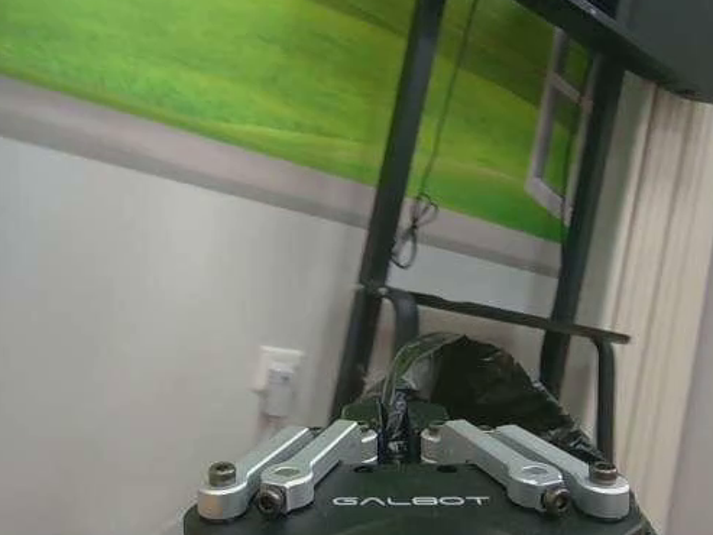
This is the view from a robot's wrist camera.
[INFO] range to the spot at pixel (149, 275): 0.958 m
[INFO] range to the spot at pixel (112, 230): 0.926 m
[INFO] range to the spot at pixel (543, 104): 1.348 m
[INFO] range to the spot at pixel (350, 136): 1.115 m
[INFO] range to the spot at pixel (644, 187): 1.327 m
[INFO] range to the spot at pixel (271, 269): 1.057 m
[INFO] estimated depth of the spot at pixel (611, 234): 1.325 m
